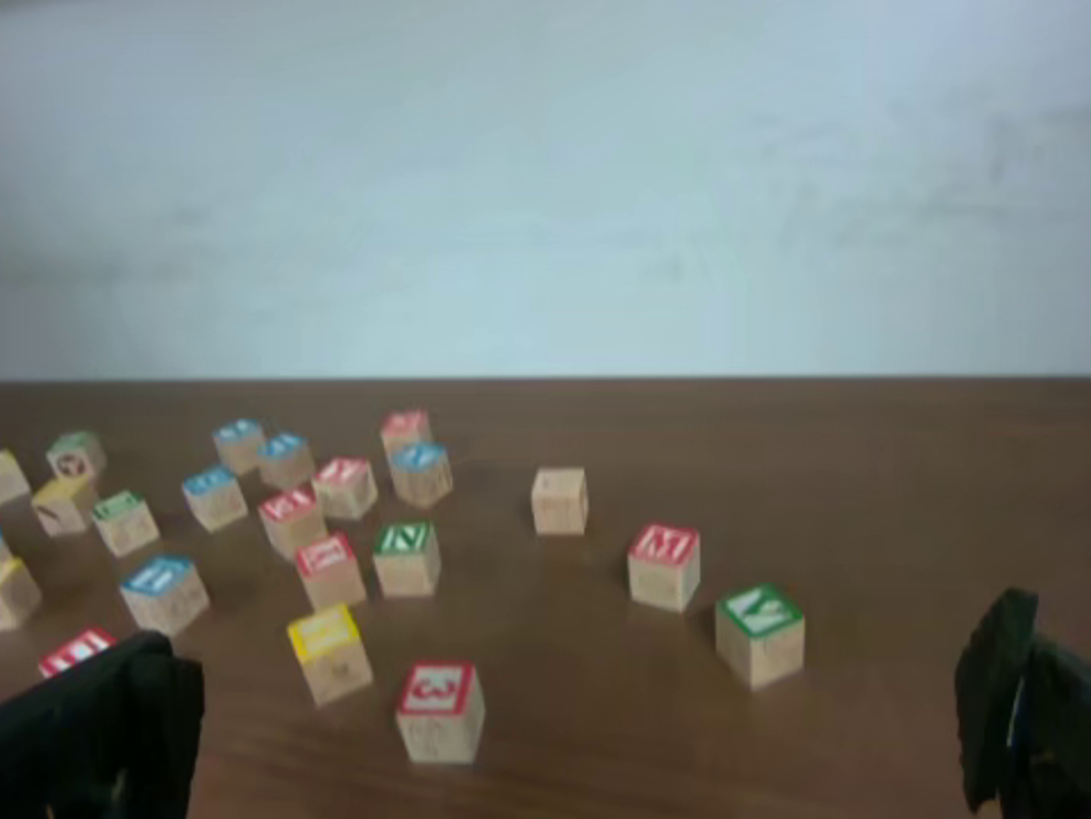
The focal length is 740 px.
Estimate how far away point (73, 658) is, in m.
0.375
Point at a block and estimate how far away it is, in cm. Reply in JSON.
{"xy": [758, 615], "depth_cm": 34.0}
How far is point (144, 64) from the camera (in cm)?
64.0
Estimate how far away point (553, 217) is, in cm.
61.0
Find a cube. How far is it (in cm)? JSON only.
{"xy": [328, 647], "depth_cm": 35.9}
